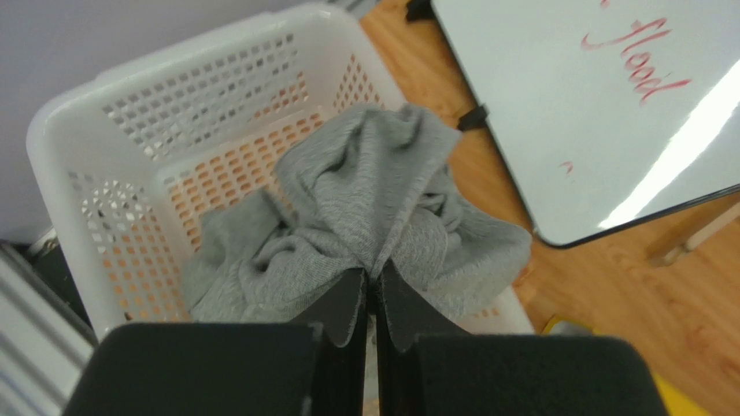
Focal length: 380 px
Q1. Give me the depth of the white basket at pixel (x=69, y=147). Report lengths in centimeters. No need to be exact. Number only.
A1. 28

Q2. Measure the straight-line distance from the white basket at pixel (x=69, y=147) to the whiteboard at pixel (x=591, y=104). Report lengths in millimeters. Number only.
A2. 444

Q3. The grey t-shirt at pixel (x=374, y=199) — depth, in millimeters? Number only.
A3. 140

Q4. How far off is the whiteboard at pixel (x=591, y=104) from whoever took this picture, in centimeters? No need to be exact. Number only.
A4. 35

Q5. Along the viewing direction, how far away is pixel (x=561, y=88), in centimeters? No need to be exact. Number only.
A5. 36

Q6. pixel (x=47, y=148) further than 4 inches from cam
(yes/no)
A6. Yes

